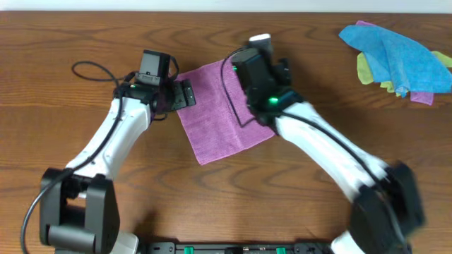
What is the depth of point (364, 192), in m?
0.424
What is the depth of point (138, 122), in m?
0.553
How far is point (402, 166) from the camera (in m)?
0.436
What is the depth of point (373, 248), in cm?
44.6
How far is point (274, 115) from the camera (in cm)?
55.4
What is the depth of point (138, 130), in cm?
56.6
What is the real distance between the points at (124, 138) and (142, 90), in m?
0.121
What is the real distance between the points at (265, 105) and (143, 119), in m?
0.217
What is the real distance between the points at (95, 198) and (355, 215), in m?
0.351
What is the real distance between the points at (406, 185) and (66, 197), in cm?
48.7
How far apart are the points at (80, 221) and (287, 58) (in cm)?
52.1
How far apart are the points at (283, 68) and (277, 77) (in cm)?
2.5
